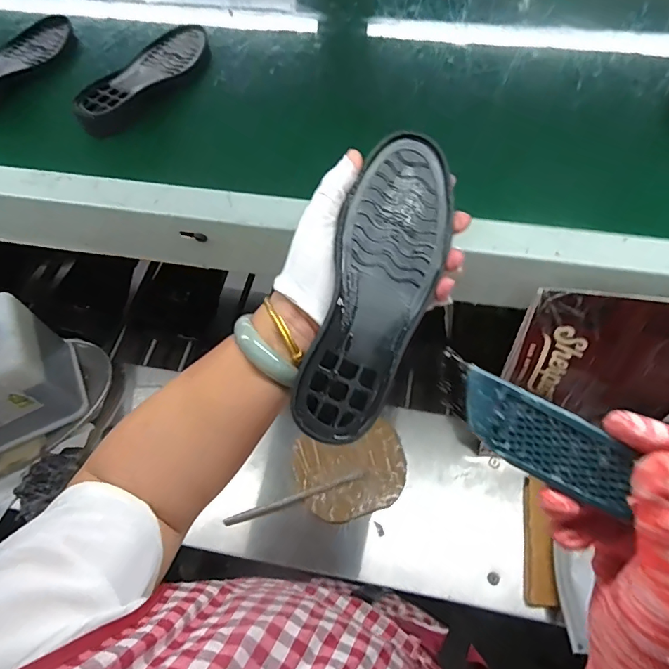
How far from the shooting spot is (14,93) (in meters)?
0.546

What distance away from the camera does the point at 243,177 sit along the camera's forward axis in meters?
0.582

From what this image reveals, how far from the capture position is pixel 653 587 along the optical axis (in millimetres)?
183

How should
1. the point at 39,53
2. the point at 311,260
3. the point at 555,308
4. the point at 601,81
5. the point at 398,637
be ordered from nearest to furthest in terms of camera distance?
the point at 311,260 < the point at 398,637 < the point at 555,308 < the point at 601,81 < the point at 39,53

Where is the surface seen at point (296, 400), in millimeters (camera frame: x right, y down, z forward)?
(-26, 44, 304)

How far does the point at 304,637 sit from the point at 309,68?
0.594 m

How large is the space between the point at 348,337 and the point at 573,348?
0.260 metres

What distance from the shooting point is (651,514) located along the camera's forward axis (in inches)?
7.37

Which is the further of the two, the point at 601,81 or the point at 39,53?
the point at 39,53

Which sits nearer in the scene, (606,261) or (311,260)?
(311,260)

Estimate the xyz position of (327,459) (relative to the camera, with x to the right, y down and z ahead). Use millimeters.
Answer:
(-10, 177, 647)

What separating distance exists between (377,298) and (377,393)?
0.216 ft

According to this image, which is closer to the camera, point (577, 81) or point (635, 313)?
point (635, 313)

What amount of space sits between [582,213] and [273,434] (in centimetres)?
49.4

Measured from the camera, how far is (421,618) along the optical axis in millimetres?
487

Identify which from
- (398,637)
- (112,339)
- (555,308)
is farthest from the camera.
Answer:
(112,339)

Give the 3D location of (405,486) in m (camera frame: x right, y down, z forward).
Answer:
(0.100, 0.212, 0.637)

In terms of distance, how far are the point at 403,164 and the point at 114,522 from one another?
1.000ft

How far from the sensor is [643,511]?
19.0 centimetres

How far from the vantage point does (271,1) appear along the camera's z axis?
3.874ft

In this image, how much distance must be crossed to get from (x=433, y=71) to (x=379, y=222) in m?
0.348

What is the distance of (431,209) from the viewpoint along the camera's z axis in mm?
324

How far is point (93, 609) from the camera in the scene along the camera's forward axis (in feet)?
0.767
